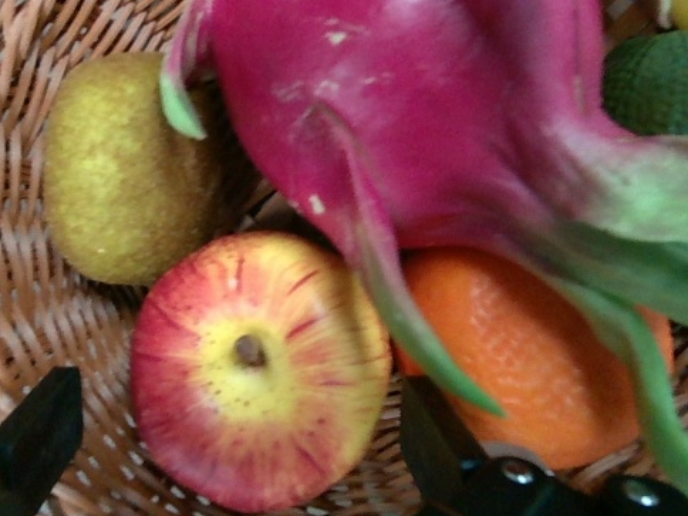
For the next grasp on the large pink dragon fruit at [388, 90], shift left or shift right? right
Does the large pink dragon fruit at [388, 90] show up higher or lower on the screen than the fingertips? higher
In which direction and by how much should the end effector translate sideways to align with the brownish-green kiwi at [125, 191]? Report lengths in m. 0.03 m left
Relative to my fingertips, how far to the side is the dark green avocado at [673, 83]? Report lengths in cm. 12 cm right
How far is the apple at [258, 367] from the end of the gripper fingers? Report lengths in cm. 3 cm
